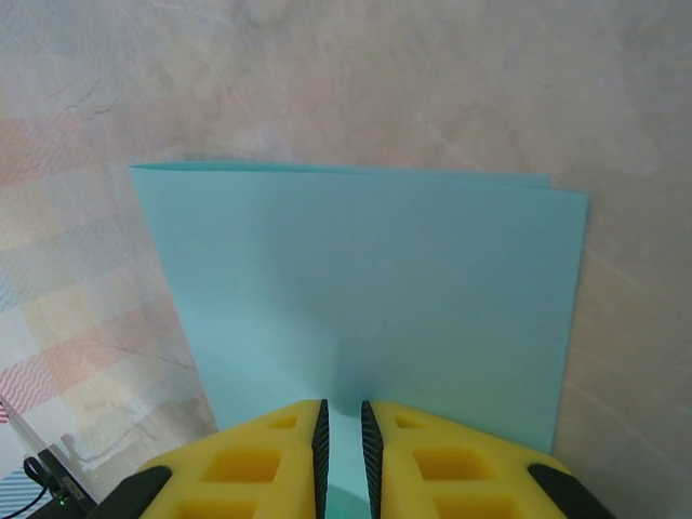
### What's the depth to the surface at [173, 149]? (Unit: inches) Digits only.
4.0

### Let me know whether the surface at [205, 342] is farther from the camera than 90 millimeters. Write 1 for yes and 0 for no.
1

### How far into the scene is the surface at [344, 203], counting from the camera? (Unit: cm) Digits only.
7.5

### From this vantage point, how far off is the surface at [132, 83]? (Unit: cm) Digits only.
10.2

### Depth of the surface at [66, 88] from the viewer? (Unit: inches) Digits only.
4.9

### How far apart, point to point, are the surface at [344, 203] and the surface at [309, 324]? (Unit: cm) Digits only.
3.2

